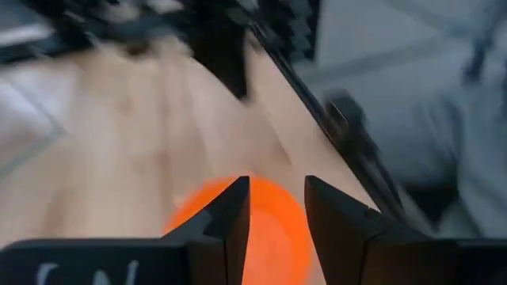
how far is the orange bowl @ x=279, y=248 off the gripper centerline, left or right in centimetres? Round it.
Right 1 cm.
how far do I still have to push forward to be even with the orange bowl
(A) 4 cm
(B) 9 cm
B
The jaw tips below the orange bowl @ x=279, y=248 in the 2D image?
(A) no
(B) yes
A
